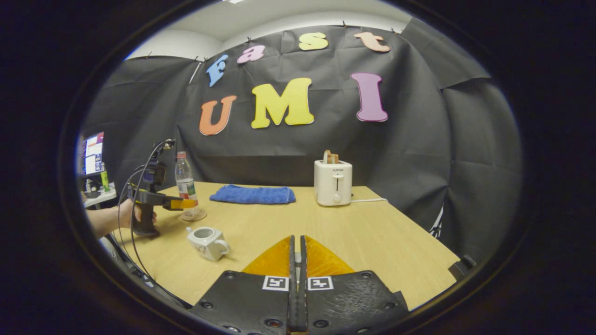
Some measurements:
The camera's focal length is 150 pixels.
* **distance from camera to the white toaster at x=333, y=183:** 491 mm
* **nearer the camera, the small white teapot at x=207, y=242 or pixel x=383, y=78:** the small white teapot at x=207, y=242
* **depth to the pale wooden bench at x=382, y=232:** 297 mm
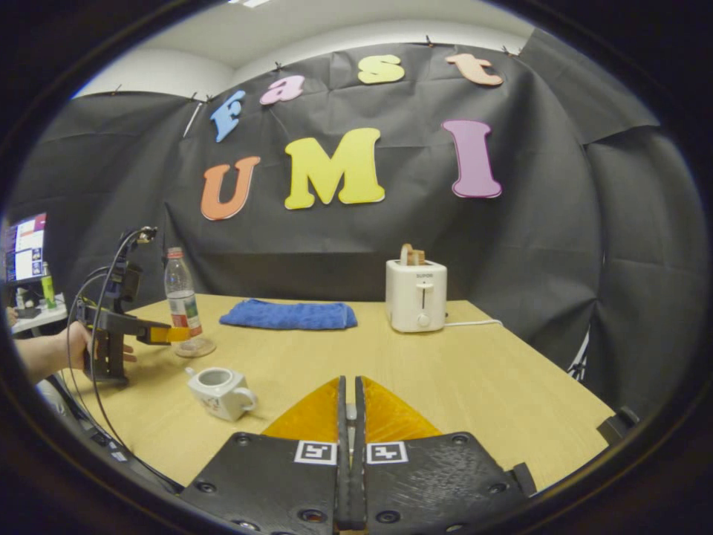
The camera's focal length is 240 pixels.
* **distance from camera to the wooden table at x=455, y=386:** 277 mm
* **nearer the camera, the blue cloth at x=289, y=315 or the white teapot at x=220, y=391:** the white teapot
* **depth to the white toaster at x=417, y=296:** 491 mm
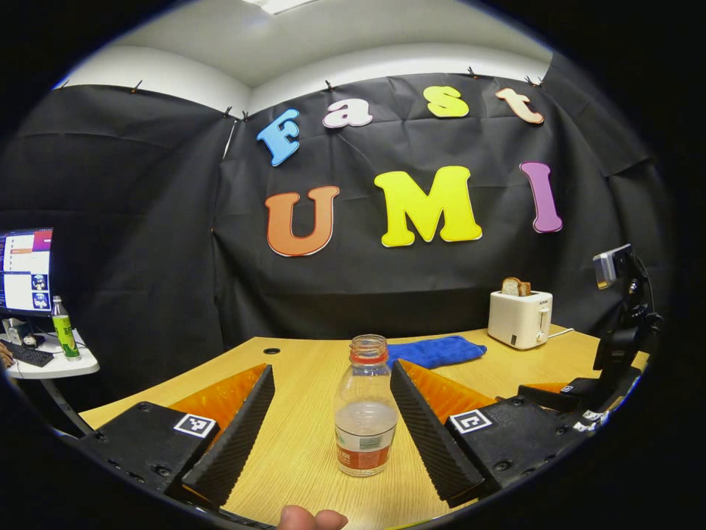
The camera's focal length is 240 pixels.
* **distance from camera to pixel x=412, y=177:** 700 mm
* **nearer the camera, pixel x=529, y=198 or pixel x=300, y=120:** pixel x=529, y=198
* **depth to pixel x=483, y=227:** 669 mm
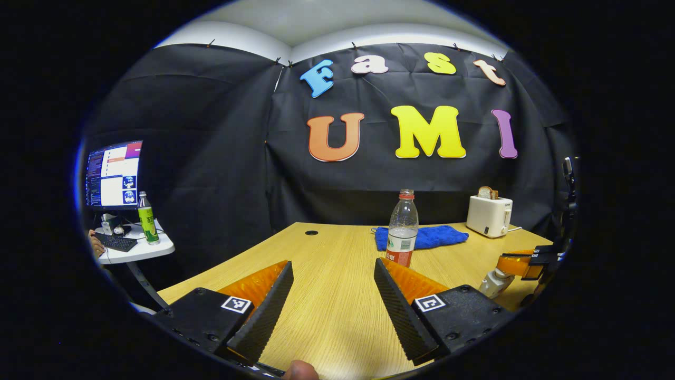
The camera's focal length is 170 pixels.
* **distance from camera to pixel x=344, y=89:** 739 mm
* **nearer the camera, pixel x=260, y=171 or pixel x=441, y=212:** pixel x=441, y=212
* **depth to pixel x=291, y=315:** 184 mm
